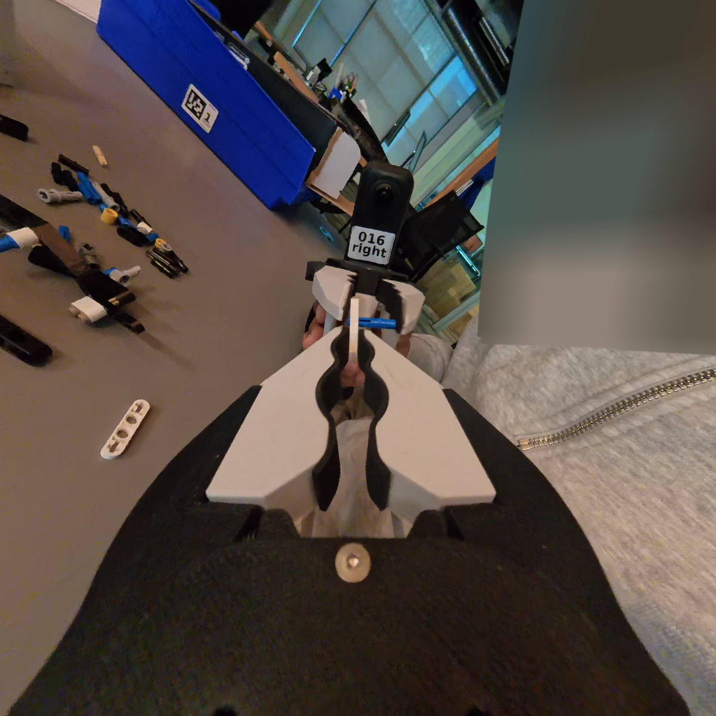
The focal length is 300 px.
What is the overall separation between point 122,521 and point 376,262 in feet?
0.832

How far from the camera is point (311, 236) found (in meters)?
0.502

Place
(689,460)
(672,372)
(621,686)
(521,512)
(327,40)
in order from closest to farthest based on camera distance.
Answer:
1. (621,686)
2. (521,512)
3. (689,460)
4. (672,372)
5. (327,40)

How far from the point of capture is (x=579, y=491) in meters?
0.139

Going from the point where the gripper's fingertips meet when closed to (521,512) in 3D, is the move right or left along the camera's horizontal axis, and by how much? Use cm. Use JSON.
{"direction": "right", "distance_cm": 3.3}

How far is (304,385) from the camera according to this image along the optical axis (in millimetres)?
95

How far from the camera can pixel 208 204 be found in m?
0.320

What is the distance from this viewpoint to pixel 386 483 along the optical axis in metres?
0.071

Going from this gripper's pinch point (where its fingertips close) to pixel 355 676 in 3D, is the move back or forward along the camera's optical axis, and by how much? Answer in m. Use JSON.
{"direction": "back", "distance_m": 0.114}

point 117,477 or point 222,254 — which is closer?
point 117,477

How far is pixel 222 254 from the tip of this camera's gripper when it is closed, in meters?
0.206

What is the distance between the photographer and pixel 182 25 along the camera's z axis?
335 mm

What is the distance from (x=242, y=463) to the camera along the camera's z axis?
71 mm

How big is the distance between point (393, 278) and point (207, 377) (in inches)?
6.20

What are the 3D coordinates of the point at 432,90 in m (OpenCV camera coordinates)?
(1.205, -4.349, 4.889)

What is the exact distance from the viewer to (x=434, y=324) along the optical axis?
13.185 ft

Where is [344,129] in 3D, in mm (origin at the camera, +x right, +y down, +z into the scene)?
(-19, -324, 427)

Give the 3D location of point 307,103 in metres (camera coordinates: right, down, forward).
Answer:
(-0.067, -0.338, 0.399)

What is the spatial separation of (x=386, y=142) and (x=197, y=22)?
3460mm

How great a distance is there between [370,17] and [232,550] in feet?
22.556

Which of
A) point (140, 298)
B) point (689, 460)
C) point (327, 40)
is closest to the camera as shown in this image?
point (689, 460)

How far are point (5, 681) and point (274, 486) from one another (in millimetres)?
108

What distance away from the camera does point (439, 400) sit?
9.0cm

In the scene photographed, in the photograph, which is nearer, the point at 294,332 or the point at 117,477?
the point at 117,477

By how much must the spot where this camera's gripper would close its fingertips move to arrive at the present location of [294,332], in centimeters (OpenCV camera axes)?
(-6.3, -1.1, 14.4)

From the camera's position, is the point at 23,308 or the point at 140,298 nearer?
the point at 23,308

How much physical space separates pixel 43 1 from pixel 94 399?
0.468 metres
